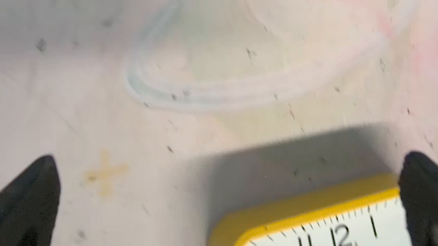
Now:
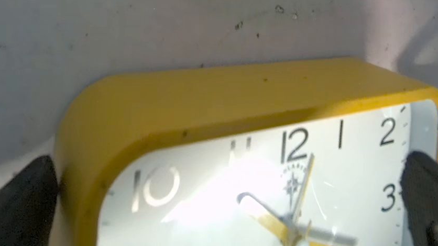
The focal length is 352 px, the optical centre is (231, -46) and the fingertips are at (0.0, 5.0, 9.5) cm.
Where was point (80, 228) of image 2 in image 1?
out of view
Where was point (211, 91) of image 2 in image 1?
[279, 207]
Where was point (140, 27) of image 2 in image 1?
[238, 175]
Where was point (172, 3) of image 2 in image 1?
[254, 160]
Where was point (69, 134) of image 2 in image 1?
[212, 242]
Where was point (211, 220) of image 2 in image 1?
out of view
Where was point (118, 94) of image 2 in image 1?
[233, 219]
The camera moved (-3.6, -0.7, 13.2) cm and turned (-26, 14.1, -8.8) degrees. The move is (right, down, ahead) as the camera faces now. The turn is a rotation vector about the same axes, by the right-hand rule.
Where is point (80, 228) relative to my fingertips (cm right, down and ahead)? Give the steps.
Same point in image 1: out of view, so can't triangulate
Depth by eye ≈ 7.7 cm
Right of the camera ≈ -3.3 cm
Down from the camera ≈ 5.6 cm
From the fingertips = (right, down, depth) - fingertips = (-3.3, 5.6, 7.7) - (0.0, 5.0, 9.5) = (-3.3, 0.6, -1.8) cm
Is that point where the fingertips would close? maybe
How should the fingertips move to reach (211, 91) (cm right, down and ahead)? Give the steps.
Same point in image 1: (279, 207)
Lens distortion: small, but non-square pixels can throw off triangulation
Depth by eye ≈ 11.2 cm
Right of the camera ≈ -0.6 cm
Down from the camera ≈ 4.1 cm
From the fingertips = (right, down, depth) - fingertips = (-0.6, 4.1, 11.2) - (0.0, 5.0, 9.5) = (-0.6, -0.9, 1.7) cm
Is that point where the fingertips would close? no
